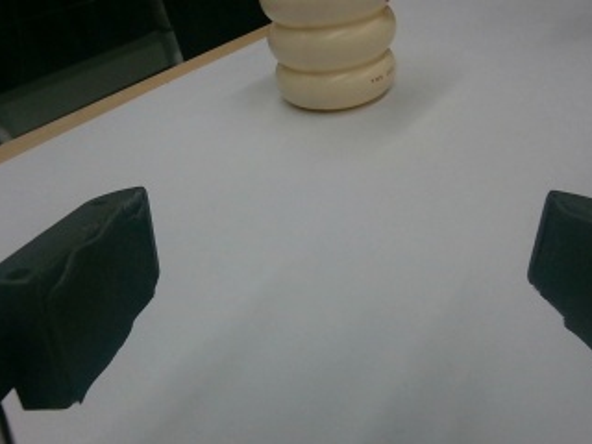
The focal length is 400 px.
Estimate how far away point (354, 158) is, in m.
0.275
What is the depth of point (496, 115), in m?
0.295
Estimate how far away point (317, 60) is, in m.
0.298
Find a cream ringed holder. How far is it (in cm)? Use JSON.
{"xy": [332, 50], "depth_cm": 29.2}
